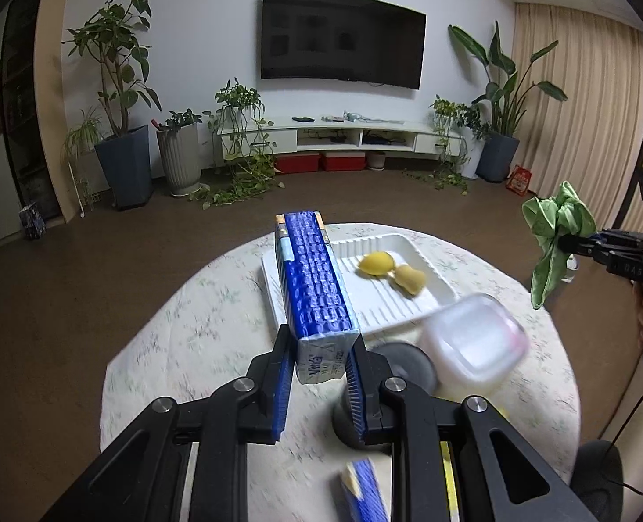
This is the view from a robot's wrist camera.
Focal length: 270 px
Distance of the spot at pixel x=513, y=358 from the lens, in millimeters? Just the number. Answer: 194
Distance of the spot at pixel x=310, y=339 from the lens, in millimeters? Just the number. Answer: 95
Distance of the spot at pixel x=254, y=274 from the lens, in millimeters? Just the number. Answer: 445
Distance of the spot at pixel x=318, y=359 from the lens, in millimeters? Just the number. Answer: 105
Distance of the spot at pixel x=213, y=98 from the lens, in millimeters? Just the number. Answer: 1583
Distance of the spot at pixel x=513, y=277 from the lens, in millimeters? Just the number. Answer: 1215
